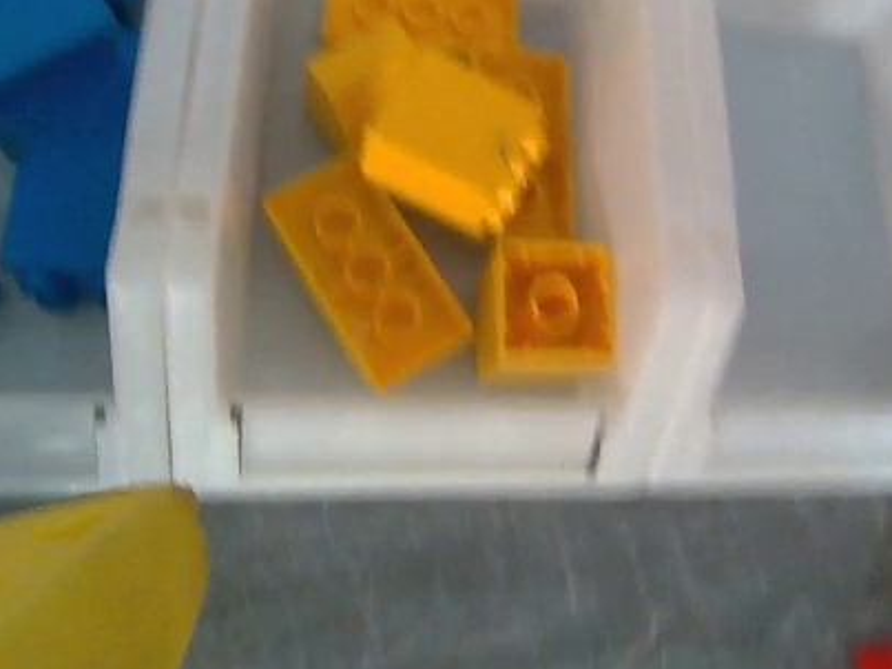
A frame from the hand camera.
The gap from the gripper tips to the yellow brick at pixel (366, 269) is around 16.6 centimeters.
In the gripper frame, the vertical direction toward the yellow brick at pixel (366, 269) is down.
